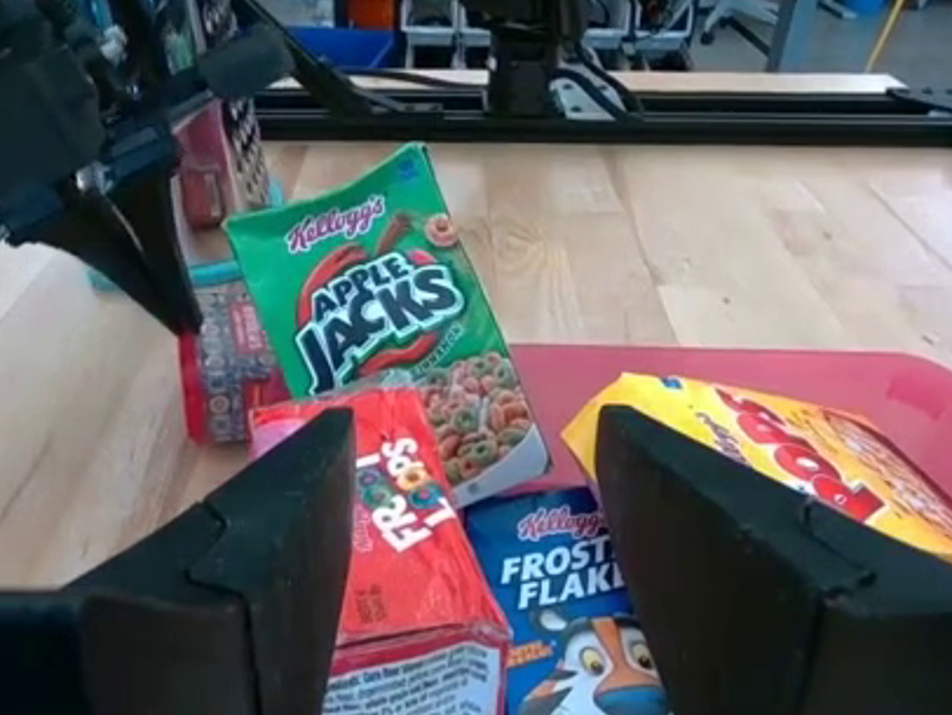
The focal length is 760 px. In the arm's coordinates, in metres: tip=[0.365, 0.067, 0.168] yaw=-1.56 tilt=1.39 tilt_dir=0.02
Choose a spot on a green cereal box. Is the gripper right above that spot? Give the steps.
Green cereal box: at (362, 282)
Going straight down, the gripper lands at: (466, 686)
Error right in the image ~ -0.026 m
Error up in the image ~ 0.137 m
Image right, in the arm's axes = (cos(yaw), sin(yaw)) = (cos(-1.56), sin(-1.56)) = (0.011, -1.000)
Image up, in the arm's axes = (-sin(yaw), cos(yaw)) = (1.000, 0.011)
Move = error right * image right + error up * image up = -0.026 * (0.011, -1.000) + 0.137 * (1.000, 0.011) = (0.137, 0.028) m
Goal = tip + move = (0.365, 0.067) + (0.137, 0.028) = (0.502, 0.095) m
Distance to move = sqrt(0.137**2 + 0.028**2) = 0.140 m
Lined up (within 0.02 m)? 0.140 >= 0.02, so no
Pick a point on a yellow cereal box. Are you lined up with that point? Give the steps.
Yellow cereal box: at (814, 446)
Going straight down, the gripper lands at: (466, 686)
Error right in the image ~ 0.121 m
Error up in the image ~ 0.105 m
Image right, in the arm's axes = (cos(yaw), sin(yaw)) = (cos(-1.56), sin(-1.56)) = (0.011, -1.000)
Image up, in the arm's axes = (-sin(yaw), cos(yaw)) = (1.000, 0.011)
Move = error right * image right + error up * image up = 0.121 * (0.011, -1.000) + 0.105 * (1.000, 0.011) = (0.106, -0.120) m
Goal = tip + move = (0.365, 0.067) + (0.106, -0.120) = (0.471, -0.053) m
Distance to move = sqrt(0.106**2 + (-0.120)**2) = 0.160 m
Lined up (within 0.02 m)? 0.160 >= 0.02, so no
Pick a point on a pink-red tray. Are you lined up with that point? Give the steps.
Pink-red tray: at (920, 404)
Going straight down, the gripper lands at: (466, 686)
Error right in the image ~ 0.180 m
Error up in the image ~ 0.139 m
Image right, in the arm's axes = (cos(yaw), sin(yaw)) = (cos(-1.56), sin(-1.56)) = (0.011, -1.000)
Image up, in the arm's axes = (-sin(yaw), cos(yaw)) = (1.000, 0.011)
Move = error right * image right + error up * image up = 0.180 * (0.011, -1.000) + 0.139 * (1.000, 0.011) = (0.141, -0.178) m
Goal = tip + move = (0.365, 0.067) + (0.141, -0.178) = (0.506, -0.111) m
Distance to move = sqrt(0.141**2 + (-0.178)**2) = 0.227 m
Lined up (within 0.02 m)? 0.227 >= 0.02, so no
